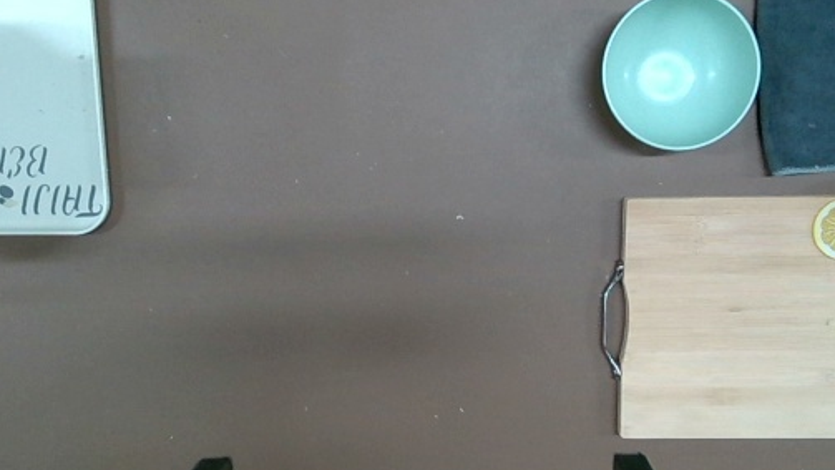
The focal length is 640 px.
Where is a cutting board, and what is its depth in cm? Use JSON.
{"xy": [751, 328], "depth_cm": 61.1}
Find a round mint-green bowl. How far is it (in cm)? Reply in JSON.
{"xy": [681, 67], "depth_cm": 57.7}
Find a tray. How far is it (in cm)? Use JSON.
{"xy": [20, 146], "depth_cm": 61.1}
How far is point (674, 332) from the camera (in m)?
0.614
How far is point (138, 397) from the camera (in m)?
0.647
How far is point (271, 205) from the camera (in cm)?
61.6
